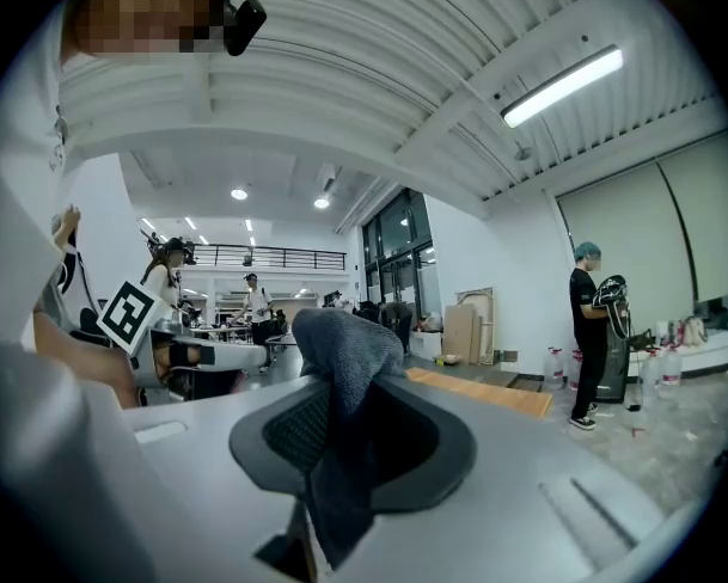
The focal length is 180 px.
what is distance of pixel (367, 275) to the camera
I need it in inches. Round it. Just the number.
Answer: 279
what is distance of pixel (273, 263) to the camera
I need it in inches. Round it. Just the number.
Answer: 263
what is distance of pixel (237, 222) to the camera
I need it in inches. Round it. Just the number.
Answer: 245
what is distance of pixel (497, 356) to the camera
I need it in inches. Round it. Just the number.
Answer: 98
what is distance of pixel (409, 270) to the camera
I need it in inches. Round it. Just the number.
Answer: 200
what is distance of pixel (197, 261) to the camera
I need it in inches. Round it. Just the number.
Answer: 220
